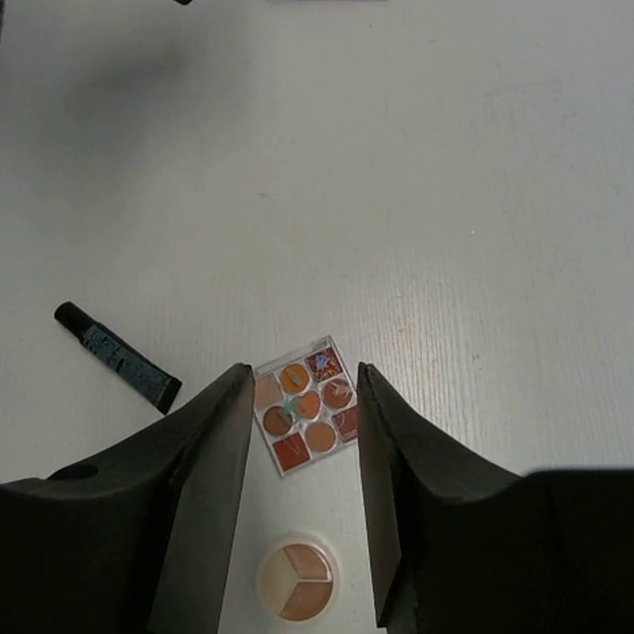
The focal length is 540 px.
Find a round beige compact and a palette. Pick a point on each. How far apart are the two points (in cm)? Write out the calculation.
Round beige compact: at (297, 572), depth ≈ 30.8 cm
Palette: at (304, 391), depth ≈ 34.8 cm
Offset across the image ≈ 10.0 cm
Depth offset = 34.8 - 30.8 = 4.0 cm
Straight-line distance = √(offset across the image² + depth offset²) = √(10.0² + 4.0²) = 10.8 cm
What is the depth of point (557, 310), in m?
0.37
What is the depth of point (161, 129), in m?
0.40
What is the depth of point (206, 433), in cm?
9.5
